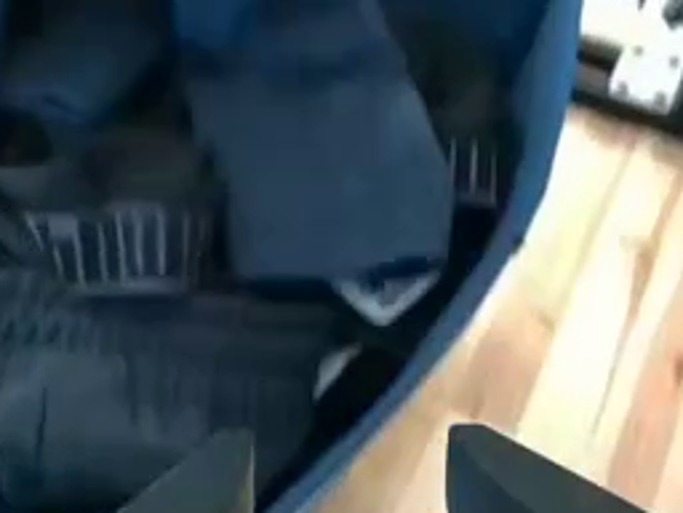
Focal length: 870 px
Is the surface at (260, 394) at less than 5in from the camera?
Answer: No
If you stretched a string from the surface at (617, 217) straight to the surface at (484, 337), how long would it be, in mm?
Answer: Looks like 166mm.
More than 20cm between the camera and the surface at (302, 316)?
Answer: Yes
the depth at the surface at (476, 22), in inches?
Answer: 17.1in or so.
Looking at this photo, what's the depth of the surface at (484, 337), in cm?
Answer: About 59.8cm from the camera.
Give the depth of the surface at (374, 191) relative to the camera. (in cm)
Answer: Looks like 34.2cm.
